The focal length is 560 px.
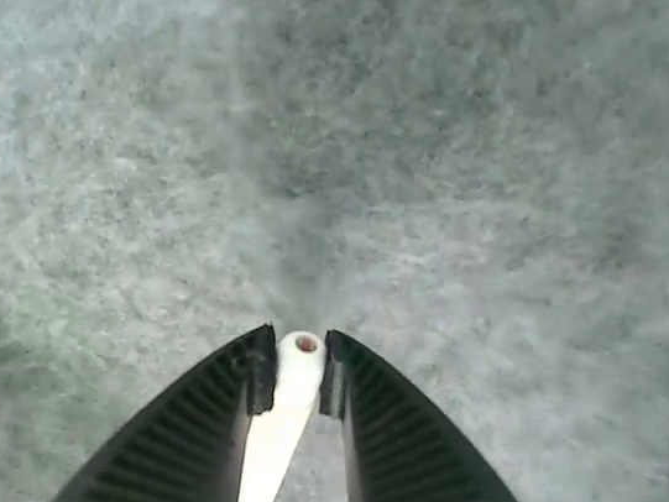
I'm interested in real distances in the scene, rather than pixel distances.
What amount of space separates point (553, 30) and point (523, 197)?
40mm

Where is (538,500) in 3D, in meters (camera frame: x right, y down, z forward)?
(0.064, 0.078, 0.175)

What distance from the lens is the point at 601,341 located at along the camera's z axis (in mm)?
156

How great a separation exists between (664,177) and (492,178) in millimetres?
42

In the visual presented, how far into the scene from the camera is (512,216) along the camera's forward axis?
146 millimetres

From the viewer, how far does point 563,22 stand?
0.433ft

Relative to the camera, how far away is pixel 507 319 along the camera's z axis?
156mm

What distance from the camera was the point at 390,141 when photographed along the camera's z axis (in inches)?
5.64

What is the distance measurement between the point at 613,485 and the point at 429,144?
0.393 feet

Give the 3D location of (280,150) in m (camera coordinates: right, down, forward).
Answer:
(-0.014, -0.027, 0.147)

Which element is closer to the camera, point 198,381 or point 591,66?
point 198,381

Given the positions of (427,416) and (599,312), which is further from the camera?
(599,312)

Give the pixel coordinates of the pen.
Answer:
(278,421)

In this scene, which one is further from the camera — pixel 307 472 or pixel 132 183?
pixel 307 472

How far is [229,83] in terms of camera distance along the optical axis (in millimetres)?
143

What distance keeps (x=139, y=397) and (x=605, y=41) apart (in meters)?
0.163

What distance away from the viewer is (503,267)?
15.1 centimetres

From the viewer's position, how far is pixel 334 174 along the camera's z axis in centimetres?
14.7
